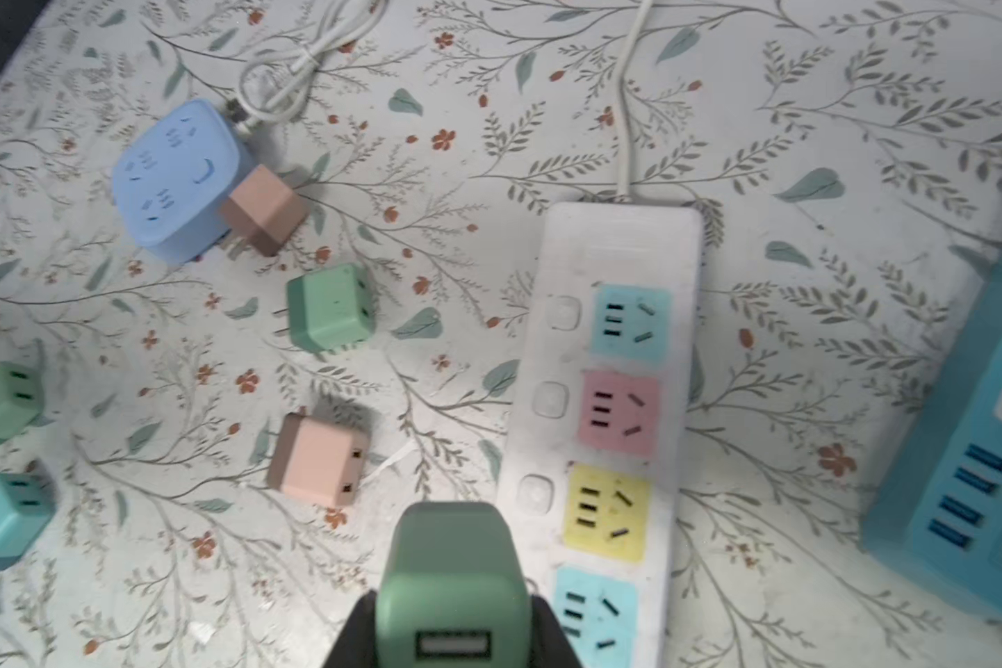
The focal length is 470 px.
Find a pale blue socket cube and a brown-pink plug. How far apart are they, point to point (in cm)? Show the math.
Pale blue socket cube: pixel (174, 180), depth ≈ 33.2 cm
Brown-pink plug: pixel (263, 211), depth ≈ 30.9 cm
Gap in the image plane ≈ 7.7 cm
Depth gap = 33.2 - 30.9 = 2.3 cm
Distance = √(gap in the image plane² + depth gap²) = √(7.7² + 2.3²) = 8.0 cm
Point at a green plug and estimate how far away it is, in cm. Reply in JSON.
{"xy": [447, 599], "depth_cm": 7.6}
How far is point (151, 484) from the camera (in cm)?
30.6
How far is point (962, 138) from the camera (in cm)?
23.6
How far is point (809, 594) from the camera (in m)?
0.20
